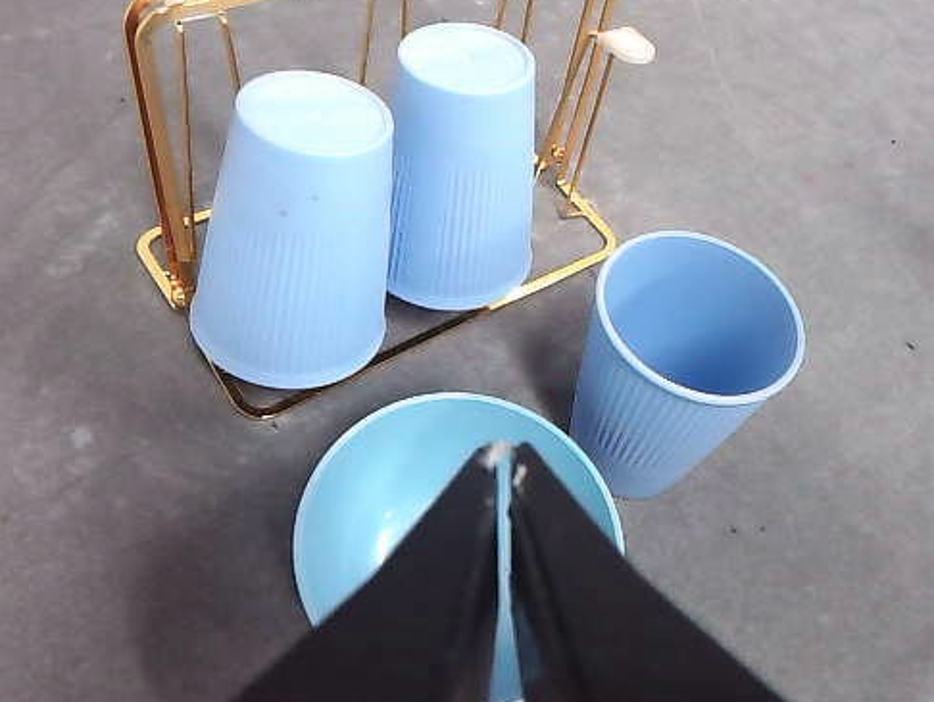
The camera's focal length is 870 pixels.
Query: If the two vertical halves of the frame changed places, would the ribbed blue cup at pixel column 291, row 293 be found to the right of the centre line?
Result: yes
Query: If this image were displayed mirrored, would the ribbed blue cup show up on the left or right half?
Result: right
